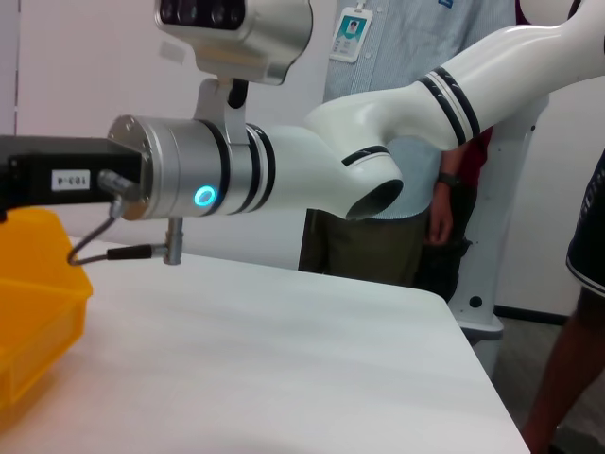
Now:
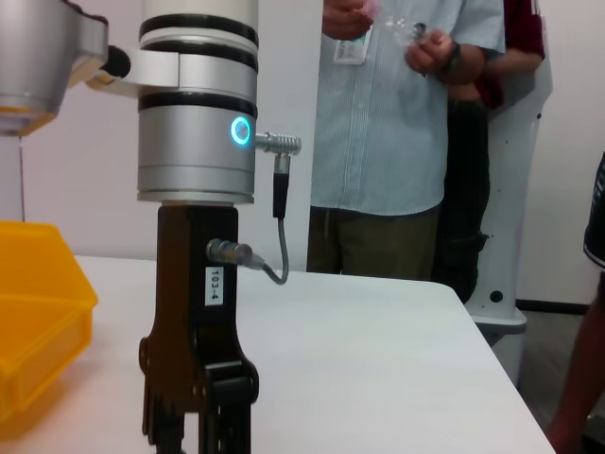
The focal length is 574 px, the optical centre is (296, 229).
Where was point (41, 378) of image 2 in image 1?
[33, 370]
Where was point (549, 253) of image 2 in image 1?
[530, 262]
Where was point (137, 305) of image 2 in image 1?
[128, 295]
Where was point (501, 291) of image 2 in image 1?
[480, 297]
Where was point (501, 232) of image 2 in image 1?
[485, 239]
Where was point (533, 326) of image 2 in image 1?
[509, 334]
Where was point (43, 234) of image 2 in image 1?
[42, 220]
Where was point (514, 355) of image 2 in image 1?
[489, 361]
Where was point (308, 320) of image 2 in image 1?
[300, 321]
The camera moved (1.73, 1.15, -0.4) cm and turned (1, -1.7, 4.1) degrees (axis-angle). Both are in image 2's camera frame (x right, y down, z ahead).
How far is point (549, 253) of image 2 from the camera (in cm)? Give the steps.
Match in image 1: (530, 262)
Lens distortion: small
Without the rotation = (530, 262) rotated by (-1, 1.7, -4.1) degrees = (552, 255)
Disparity in x = 552 - 549 = 3 px, too small to triangulate
Estimated depth ≈ 295.8 cm
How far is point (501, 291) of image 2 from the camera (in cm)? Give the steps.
Match in image 1: (480, 297)
Lens distortion: small
Without the rotation = (480, 297) rotated by (-1, 1.7, -4.1) degrees = (504, 294)
Disparity in x = 504 - 501 = 3 px, too small to triangulate
Estimated depth ≈ 199.2 cm
